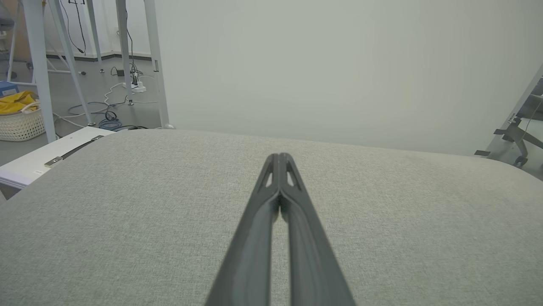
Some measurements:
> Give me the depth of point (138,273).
19.7 centimeters
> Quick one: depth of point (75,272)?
19.0 centimeters
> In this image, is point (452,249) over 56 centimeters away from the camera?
nope
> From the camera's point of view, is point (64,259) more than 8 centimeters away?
yep
